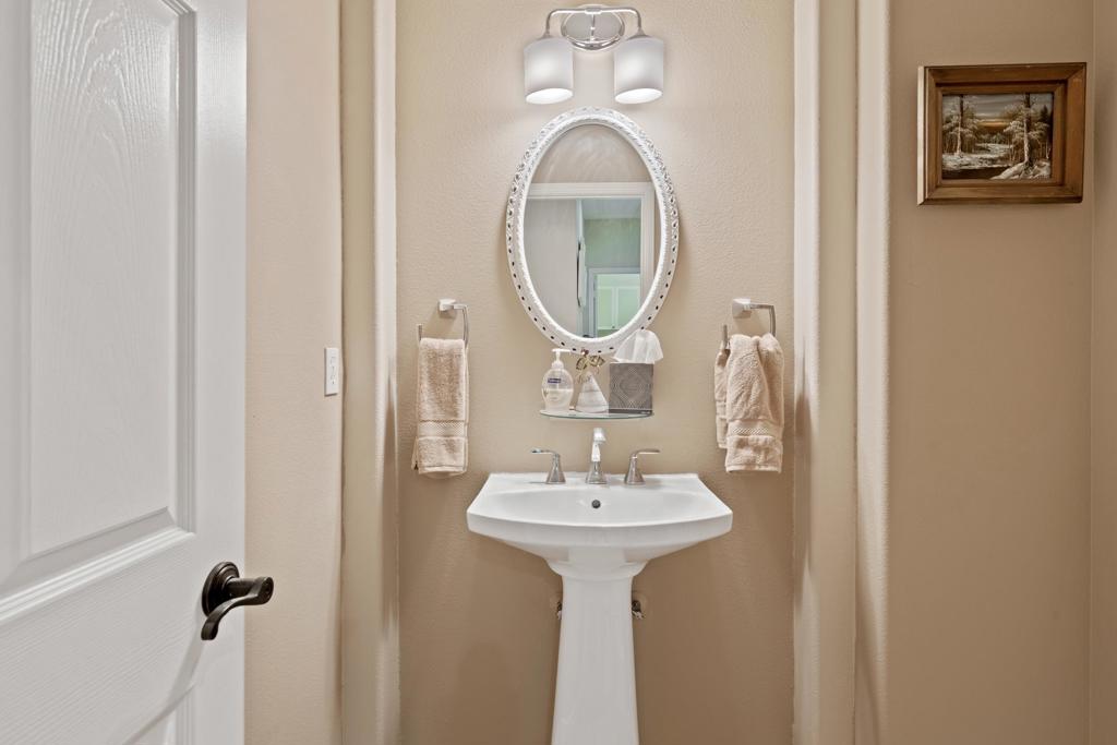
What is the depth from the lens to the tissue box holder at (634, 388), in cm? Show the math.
Opposite edges: (631, 362), (631, 413)
True span across the line of sight ~ 13.8 cm
Span in pixels = 413 - 362 = 51 px
Focal length ~ 560 px
Distance from the camera = focal length * true span / span in pixels = 560 * 13.8 / 51 = 151.5 cm
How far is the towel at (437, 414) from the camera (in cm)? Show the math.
Opposite edges: (446, 338), (439, 474)
True span across the line of sight ~ 37.3 cm
Span in pixels = sqrt((446 - 439)**2 + (474 - 338)**2) = 136 px
Distance from the camera = focal length * true span / span in pixels = 560 * 37.3 / 136 = 153.6 cm
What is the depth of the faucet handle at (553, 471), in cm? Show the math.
Opposite edges: (543, 448), (560, 484)
True span across the line of sight ~ 10.2 cm
Span in pixels = sqrt((560 - 543)**2 + (484 - 448)**2) = 40 px
Distance from the camera = focal length * true span / span in pixels = 560 * 10.2 / 40 = 142.8 cm
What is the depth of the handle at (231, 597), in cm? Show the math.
Opposite edges: (200, 635), (274, 584)
True span across the line of sight ~ 11.1 cm
Span in pixels = sqrt((274 - 200)**2 + (635 - 584)**2) = 90 px
Distance from the camera = focal length * true span / span in pixels = 560 * 11.1 / 90 = 69.1 cm
